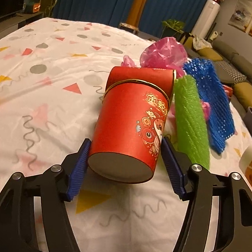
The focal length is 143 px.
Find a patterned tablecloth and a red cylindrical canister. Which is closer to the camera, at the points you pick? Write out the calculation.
Patterned tablecloth: at (11, 97), depth ≈ 14.6 cm
Red cylindrical canister: at (128, 125), depth ≈ 10.2 cm
Depths: 10.2 < 14.6
Closer to the camera: red cylindrical canister
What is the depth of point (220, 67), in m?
1.724
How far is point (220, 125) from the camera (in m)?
0.221
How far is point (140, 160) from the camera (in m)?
0.088
